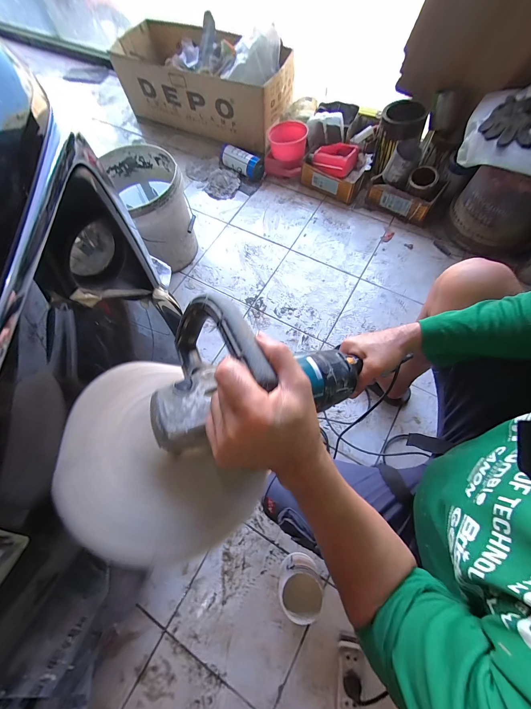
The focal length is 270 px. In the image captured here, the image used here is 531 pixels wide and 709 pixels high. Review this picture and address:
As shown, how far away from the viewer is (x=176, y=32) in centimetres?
117.9

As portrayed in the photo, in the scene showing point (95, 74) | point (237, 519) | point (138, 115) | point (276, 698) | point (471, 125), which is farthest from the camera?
point (95, 74)

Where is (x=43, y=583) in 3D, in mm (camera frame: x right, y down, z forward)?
(-270, 278, 333)

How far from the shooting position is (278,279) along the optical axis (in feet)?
3.428

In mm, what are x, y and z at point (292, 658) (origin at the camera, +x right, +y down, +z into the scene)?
(63, 719, 649)

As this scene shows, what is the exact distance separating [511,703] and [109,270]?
0.564 meters

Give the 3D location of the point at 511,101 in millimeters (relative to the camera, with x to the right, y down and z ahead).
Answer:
(740, -760, 825)

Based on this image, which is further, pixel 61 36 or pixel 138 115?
pixel 61 36

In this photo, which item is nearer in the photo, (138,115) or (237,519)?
(237,519)

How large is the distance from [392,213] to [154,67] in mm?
1114

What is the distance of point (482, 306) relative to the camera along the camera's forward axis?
1.281 feet

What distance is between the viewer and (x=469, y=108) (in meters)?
1.007

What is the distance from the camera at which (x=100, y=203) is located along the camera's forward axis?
0.329 meters

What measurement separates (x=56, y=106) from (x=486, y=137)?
6.368 ft

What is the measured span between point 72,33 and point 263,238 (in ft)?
5.781

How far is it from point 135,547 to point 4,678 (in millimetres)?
263

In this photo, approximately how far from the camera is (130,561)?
0.269 meters

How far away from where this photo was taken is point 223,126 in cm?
119.5

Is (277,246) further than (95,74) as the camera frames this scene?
No

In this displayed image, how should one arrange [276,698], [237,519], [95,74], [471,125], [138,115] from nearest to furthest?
[237,519] < [276,698] < [471,125] < [138,115] < [95,74]

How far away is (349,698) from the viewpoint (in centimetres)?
58.6

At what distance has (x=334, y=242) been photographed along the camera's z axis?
1.073 m

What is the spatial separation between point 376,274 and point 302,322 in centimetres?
33.8
